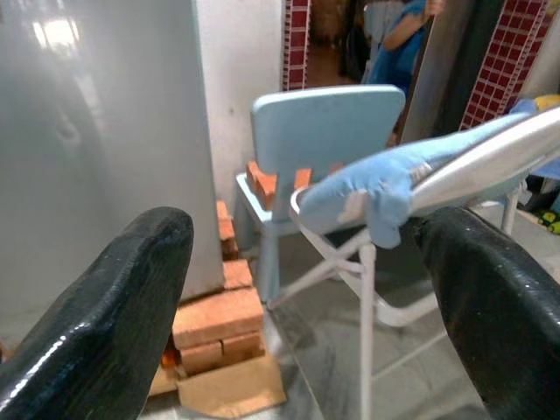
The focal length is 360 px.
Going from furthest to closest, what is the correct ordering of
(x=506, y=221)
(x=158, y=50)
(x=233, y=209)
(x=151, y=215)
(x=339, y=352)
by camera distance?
(x=233, y=209)
(x=339, y=352)
(x=506, y=221)
(x=158, y=50)
(x=151, y=215)

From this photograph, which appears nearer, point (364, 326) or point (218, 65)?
point (364, 326)

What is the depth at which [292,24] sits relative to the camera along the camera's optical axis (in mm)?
932

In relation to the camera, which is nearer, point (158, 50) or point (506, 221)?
point (158, 50)

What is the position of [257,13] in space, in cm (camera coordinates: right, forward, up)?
(-5.6, 90.5, 49.9)

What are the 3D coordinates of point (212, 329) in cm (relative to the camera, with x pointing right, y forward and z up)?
(-15.0, 78.4, -27.3)

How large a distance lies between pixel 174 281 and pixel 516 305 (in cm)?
7.2

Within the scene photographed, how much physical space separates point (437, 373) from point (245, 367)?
0.474 meters

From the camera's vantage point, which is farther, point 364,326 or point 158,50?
point 364,326

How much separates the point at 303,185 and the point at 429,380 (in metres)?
0.563

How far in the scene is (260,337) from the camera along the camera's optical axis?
841 millimetres

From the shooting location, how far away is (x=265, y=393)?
81.9 centimetres

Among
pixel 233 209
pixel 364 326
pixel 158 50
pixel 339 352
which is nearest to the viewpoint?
pixel 158 50

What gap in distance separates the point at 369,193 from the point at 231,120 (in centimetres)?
64.2

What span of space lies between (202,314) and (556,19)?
1.457m

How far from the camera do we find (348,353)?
90.9 centimetres

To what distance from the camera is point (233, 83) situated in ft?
3.181

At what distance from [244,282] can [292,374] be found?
0.258 metres

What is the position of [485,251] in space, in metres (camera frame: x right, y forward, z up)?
(0.043, 0.073, -0.009)

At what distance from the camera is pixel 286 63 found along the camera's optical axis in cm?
98.1

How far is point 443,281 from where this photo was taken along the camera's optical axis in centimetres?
8.9

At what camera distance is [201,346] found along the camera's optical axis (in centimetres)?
80.2

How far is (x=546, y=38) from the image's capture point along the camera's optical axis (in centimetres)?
120.5
